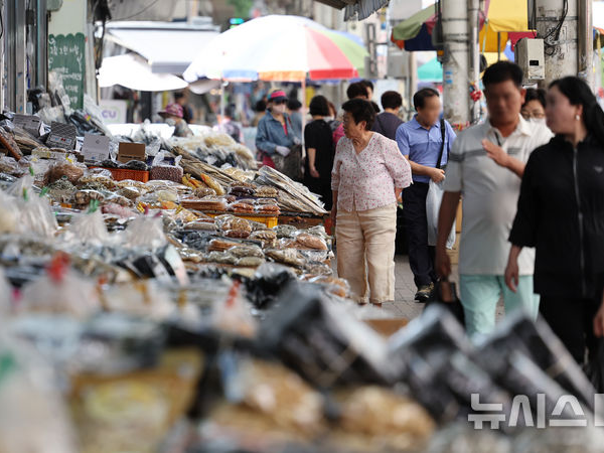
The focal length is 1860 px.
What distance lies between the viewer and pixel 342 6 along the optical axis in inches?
949

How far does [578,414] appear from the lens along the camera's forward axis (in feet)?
15.8

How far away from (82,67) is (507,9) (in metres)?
7.06

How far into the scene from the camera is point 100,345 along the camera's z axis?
3.94 meters

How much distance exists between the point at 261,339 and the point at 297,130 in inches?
1151

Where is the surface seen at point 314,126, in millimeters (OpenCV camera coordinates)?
(174, -1387, 25816)

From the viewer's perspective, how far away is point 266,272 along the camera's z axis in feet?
27.2

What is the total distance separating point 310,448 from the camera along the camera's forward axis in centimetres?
385

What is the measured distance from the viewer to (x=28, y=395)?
3.42m

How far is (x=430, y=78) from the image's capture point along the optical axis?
52013 millimetres

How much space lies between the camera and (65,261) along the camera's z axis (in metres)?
6.38

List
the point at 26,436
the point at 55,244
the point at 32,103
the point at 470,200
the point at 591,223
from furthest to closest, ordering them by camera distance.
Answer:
the point at 32,103
the point at 470,200
the point at 591,223
the point at 55,244
the point at 26,436

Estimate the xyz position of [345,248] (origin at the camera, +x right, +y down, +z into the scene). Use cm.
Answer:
(39, 19, 1640)

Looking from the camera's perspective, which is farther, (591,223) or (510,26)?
(510,26)

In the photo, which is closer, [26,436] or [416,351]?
[26,436]

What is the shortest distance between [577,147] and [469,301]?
1.76 meters

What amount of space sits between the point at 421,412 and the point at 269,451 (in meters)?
0.57

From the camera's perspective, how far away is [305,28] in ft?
133

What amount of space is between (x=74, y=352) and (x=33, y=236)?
3.68 metres

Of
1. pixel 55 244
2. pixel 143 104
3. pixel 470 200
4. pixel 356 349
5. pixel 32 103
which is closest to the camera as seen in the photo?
pixel 356 349

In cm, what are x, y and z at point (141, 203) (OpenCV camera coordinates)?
(-131, -18, 1517)

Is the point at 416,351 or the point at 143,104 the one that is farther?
the point at 143,104

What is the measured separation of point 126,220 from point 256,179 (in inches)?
297
